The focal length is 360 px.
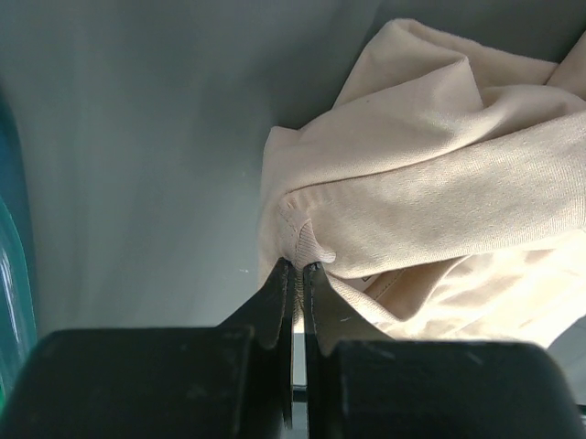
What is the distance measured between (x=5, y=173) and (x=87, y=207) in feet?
0.134

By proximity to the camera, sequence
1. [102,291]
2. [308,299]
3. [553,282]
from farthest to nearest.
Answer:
[553,282] > [102,291] > [308,299]

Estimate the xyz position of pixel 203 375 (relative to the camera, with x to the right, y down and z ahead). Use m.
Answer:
(-0.008, 0.014, 0.032)

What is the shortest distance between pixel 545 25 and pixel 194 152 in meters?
0.186

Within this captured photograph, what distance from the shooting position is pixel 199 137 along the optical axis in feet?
0.605

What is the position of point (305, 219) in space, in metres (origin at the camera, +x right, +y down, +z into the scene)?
(0.003, 0.000, 0.137)

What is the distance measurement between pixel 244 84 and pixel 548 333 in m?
0.352

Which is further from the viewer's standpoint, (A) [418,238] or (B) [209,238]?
(B) [209,238]

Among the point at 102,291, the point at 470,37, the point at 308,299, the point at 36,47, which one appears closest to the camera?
the point at 308,299

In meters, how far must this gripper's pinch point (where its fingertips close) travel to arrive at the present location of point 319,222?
0.020

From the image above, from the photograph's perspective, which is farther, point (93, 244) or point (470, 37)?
point (93, 244)

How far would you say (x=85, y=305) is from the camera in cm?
25.5

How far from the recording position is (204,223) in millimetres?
223

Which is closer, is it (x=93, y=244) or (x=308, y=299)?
(x=308, y=299)

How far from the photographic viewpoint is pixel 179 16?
0.483 feet

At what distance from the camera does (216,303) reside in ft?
0.907

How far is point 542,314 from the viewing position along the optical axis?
31.0cm

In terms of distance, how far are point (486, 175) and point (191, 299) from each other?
214 millimetres

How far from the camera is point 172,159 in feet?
0.624

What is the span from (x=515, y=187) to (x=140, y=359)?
16.3cm

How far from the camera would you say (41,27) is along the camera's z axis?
14.3cm

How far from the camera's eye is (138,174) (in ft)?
0.633

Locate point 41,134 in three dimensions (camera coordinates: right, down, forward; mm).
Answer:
(-124, -41, 171)

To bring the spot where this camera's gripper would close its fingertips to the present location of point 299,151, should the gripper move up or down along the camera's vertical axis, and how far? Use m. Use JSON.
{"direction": "up", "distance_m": 0.050}

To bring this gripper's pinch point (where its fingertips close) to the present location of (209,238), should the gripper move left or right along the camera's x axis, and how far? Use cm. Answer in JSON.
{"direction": "left", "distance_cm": 5.8}

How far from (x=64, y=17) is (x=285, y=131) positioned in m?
0.102

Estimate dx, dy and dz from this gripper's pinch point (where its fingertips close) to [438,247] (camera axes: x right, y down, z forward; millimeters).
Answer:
(61, -7, 8)
